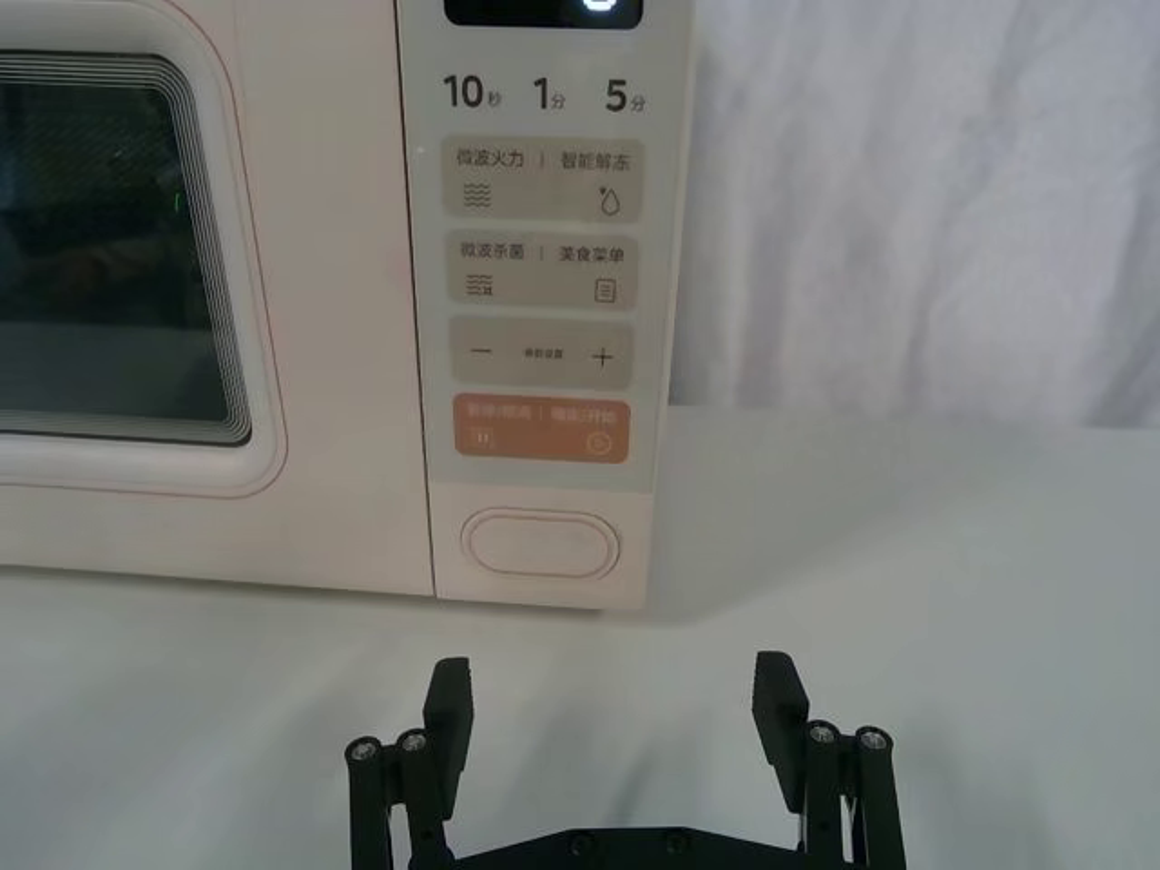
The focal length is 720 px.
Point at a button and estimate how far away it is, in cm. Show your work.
Location: (510, 542)
Edge pixels: (462, 539), (619, 549)
Size in pixels = √((619 - 462)² + (549 - 539)²) = 157 px
Physical size ≈ 5.7 cm
Distance = focal length × physical size / size in pixels = 720 × 5.7 / 157 = 26.1 cm
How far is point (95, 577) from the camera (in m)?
0.295
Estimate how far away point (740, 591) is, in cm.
30.9
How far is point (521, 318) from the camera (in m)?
0.223
